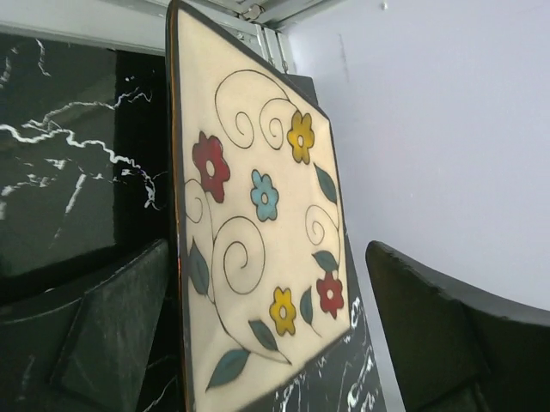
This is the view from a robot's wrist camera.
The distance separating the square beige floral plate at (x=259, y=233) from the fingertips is 7.1 cm.
